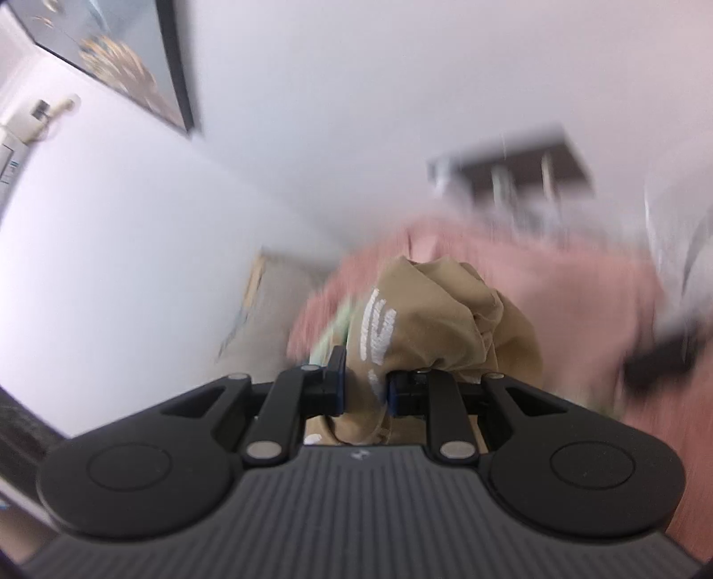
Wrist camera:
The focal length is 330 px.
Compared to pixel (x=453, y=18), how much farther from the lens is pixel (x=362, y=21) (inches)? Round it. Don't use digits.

two inches

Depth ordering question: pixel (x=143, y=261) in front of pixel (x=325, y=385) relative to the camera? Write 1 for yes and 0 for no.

0

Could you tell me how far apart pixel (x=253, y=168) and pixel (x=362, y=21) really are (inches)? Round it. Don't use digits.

thirty-two inches

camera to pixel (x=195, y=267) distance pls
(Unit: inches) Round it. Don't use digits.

forty-eight inches

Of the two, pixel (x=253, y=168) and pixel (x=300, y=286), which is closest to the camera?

pixel (x=253, y=168)

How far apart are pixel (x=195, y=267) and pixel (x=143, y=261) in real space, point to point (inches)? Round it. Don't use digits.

nine inches

